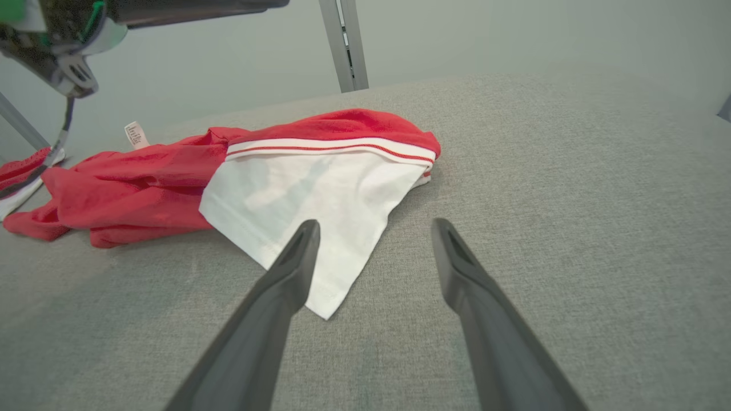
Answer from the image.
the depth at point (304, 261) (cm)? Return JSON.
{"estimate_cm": 8.7}

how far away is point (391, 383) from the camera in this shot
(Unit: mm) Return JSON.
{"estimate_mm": 137}

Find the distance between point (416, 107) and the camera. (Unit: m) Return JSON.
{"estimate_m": 0.324}

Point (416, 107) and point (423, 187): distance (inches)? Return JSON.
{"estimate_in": 5.7}

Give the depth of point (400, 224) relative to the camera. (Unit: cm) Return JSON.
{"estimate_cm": 19.7}

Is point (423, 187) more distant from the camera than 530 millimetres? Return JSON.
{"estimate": false}

